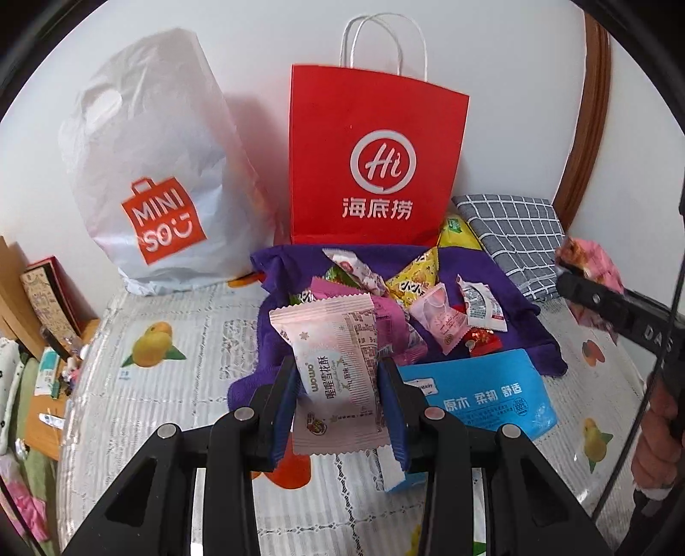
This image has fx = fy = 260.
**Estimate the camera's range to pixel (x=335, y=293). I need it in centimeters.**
Depth: 24.3 centimeters.

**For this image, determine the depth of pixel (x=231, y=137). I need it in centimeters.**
It's roughly 24.2 centimeters from the lens.

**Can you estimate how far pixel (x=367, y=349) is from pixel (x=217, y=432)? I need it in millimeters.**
Best guess: 73 millimeters.

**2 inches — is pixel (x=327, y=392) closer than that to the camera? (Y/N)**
N

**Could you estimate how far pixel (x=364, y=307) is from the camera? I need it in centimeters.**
About 12.7 centimeters.

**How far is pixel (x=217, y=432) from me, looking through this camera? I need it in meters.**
Pixel (x=217, y=432) sits about 0.064 meters away.

